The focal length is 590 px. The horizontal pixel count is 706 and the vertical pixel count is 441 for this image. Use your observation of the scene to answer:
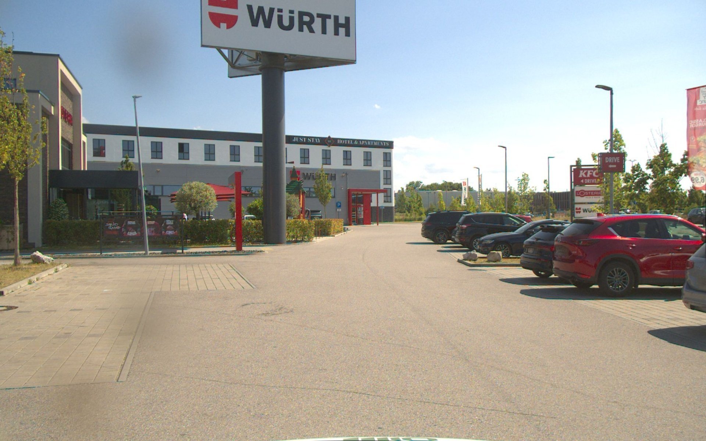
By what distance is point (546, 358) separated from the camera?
659 cm

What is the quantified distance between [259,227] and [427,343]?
26076 millimetres

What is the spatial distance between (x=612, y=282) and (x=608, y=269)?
0.94 ft

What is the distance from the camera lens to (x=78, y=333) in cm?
801

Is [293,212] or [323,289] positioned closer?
[323,289]

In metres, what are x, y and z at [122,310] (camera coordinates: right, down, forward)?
(-4.06, 1.53, 10.18)

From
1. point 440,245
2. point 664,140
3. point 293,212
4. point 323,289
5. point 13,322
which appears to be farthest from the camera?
point 293,212

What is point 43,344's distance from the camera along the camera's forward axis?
7.42 m

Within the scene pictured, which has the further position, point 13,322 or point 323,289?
point 323,289

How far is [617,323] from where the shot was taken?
8.83 m

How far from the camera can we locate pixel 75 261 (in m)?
21.5

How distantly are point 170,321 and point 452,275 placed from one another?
29.2 feet

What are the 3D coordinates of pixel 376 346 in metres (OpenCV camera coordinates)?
(0.22, 1.52, 7.34)

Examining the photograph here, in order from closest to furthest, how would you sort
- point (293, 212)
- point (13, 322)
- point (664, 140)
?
point (13, 322) → point (664, 140) → point (293, 212)

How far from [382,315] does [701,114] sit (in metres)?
19.5

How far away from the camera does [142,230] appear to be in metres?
24.6

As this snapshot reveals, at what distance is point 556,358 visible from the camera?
6660 millimetres

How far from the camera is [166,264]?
20.3 m

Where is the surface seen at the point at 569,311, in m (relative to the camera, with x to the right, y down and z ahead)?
(3.59, 1.53, 10.13)

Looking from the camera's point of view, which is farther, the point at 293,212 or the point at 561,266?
the point at 293,212

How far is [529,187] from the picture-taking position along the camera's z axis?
190ft

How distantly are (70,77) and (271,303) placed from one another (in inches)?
1147

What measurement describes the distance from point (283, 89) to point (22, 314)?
23.2 metres
